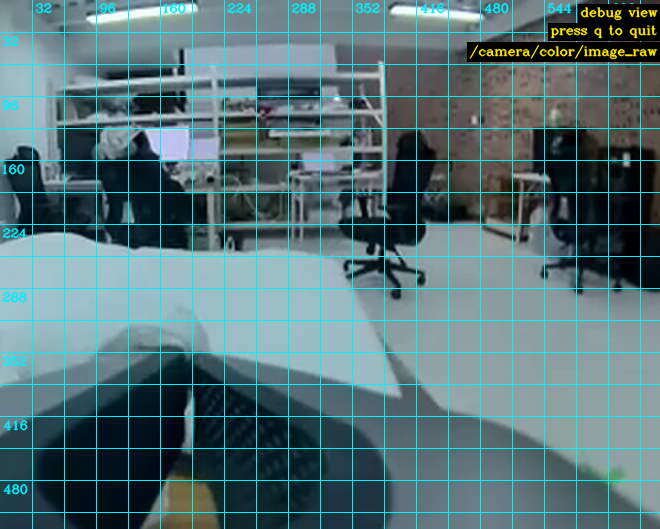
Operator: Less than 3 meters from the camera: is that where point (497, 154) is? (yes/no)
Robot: no
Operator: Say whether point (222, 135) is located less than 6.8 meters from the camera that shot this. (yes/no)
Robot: yes
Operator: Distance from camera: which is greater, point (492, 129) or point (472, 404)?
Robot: point (492, 129)
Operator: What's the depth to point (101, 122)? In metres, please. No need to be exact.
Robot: about 2.8 meters
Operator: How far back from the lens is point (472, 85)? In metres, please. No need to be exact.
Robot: about 4.5 meters
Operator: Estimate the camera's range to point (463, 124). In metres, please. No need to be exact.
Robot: about 4.9 meters
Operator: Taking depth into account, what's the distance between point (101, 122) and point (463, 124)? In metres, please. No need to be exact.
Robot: about 4.9 meters
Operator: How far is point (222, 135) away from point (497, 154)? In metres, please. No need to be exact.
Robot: about 3.5 meters
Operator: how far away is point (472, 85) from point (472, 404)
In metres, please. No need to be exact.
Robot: about 4.4 meters
